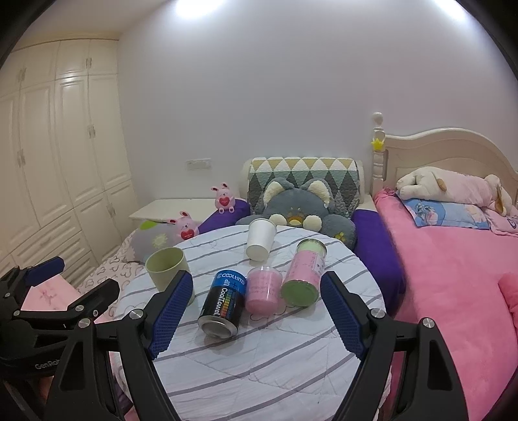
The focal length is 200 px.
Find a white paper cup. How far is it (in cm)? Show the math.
Location: (261, 231)
Endpoints: (258, 261), (264, 218)
Apparent span = sqrt((264 - 258)**2 + (261 - 218)**2) = 43 px
Actual span ~ 10.7 cm
Depth = focal length * actual span / apparent span = 200 * 10.7 / 43 = 49.8 cm
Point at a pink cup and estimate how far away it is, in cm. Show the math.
Location: (265, 279)
Endpoints: (246, 287), (279, 293)
Apparent span = sqrt((279 - 246)**2 + (293 - 287)**2) = 34 px
Actual span ~ 5.6 cm
Depth = focal length * actual span / apparent span = 200 * 5.6 / 34 = 32.9 cm
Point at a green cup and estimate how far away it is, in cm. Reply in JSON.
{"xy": [164, 263], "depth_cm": 36.4}
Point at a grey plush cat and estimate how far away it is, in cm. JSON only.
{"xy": [308, 206], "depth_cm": 98.7}
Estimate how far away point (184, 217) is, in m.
0.791
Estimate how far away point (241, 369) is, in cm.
23.1
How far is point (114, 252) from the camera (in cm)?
170.4
